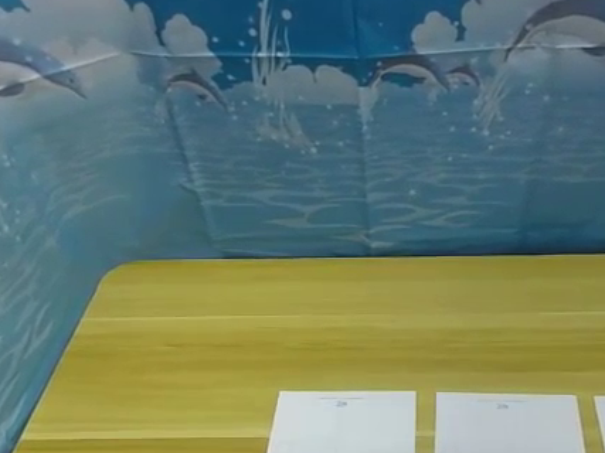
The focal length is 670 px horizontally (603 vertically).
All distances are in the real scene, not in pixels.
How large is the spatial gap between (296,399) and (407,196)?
28.9cm

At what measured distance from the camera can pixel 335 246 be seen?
34.13 inches

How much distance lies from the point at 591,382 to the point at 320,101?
0.435 m

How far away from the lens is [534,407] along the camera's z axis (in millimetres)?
652

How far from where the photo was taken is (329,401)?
695 millimetres

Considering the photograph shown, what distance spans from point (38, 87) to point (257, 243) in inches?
12.37

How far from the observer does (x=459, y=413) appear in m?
0.661

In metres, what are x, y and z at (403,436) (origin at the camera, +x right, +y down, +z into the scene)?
(0.098, 0.228, 0.646)

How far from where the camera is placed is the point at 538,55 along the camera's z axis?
0.658 meters

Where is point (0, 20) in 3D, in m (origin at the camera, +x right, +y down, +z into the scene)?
(-0.265, -0.204, 0.658)

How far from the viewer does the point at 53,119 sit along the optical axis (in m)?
0.739

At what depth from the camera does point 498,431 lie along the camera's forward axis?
2.093 feet

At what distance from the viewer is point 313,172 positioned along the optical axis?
788 mm

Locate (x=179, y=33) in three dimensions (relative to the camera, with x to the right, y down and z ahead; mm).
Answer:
(-117, -209, 689)

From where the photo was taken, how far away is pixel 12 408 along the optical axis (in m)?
0.719

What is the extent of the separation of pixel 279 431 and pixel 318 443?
0.045 m
